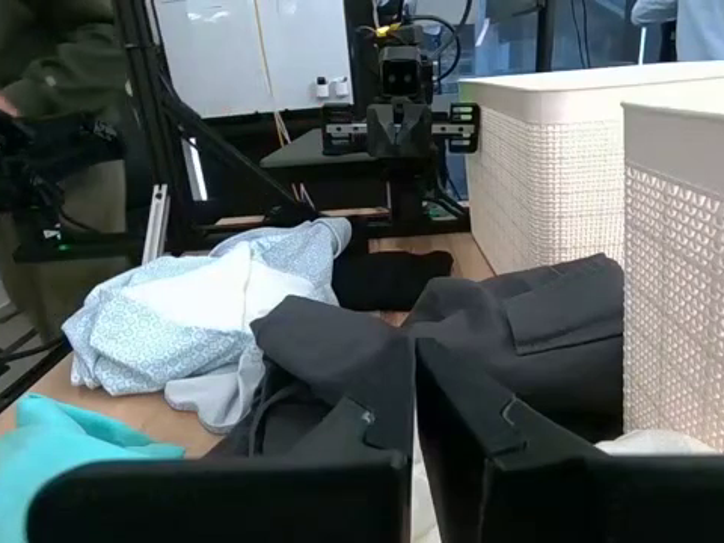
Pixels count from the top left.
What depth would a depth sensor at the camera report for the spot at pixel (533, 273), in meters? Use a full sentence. From where the picture was taken, the spot at pixel (533, 273) is about 0.327 meters away.
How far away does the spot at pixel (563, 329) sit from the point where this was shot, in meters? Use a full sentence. The spot at pixel (563, 329) sits 0.270 meters from the camera.
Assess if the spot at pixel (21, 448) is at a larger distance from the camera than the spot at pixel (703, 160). Yes
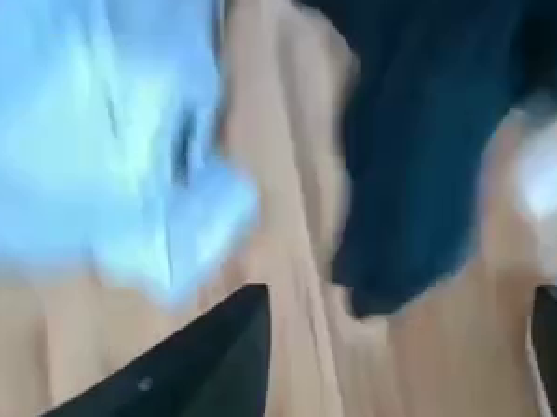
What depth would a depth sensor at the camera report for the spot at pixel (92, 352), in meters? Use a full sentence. From where the picture was taken, the spot at pixel (92, 352) is about 0.500 meters away.
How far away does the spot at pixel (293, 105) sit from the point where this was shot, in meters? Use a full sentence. The spot at pixel (293, 105) sits 0.523 meters from the camera.
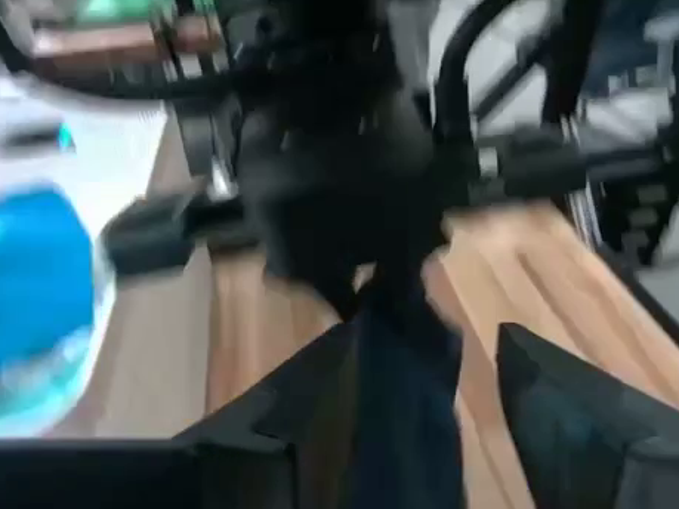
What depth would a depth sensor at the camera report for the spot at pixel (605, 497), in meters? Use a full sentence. From where the picture was taken, the spot at pixel (605, 497) is about 0.059 meters away.
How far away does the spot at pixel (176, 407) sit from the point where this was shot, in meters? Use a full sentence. The spot at pixel (176, 407) sits 0.355 meters from the camera.
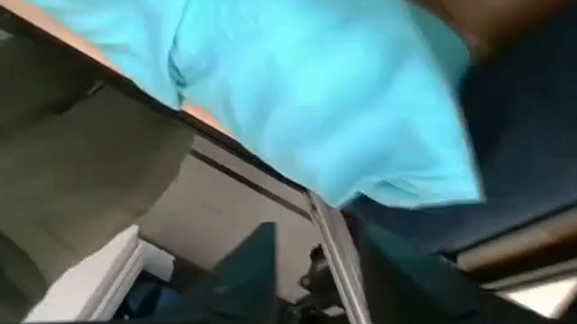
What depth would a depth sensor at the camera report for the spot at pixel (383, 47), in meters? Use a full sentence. From where the picture was taken, the spot at pixel (383, 47) is about 0.153 meters away.
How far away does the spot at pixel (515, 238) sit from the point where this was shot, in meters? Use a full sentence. The spot at pixel (515, 238) sits 0.275 meters from the camera.
